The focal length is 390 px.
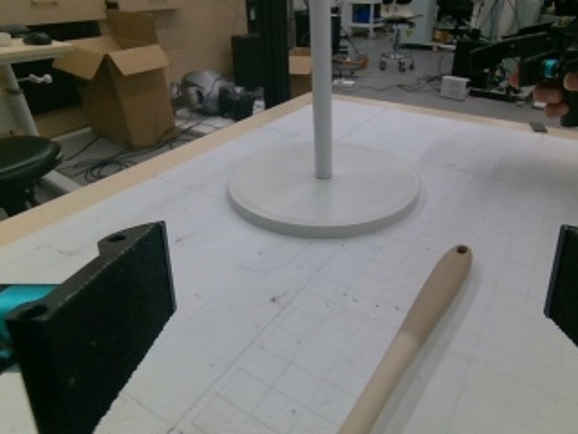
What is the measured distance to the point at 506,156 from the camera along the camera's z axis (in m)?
0.495

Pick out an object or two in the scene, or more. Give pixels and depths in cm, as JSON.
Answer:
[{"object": "handle", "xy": [416, 326], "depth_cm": 24.3}]

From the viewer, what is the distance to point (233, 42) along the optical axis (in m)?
2.960

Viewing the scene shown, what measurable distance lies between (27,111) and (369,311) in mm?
1964

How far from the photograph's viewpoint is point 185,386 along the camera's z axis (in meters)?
0.228

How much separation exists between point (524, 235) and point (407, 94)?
9.491ft

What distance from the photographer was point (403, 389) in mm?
218

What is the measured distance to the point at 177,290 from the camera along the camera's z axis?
299mm

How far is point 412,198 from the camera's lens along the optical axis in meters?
0.383

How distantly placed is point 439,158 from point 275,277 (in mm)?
304

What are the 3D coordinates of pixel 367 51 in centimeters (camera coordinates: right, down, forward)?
(80.7, -169.2, 393.8)

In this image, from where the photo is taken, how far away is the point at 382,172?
0.438m

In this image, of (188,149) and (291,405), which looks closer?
(291,405)

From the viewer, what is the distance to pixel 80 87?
2.335 m

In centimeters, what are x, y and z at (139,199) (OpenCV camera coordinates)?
(-15.7, -1.8, 42.7)

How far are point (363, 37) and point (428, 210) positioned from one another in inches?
166.98

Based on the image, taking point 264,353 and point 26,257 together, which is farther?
point 26,257
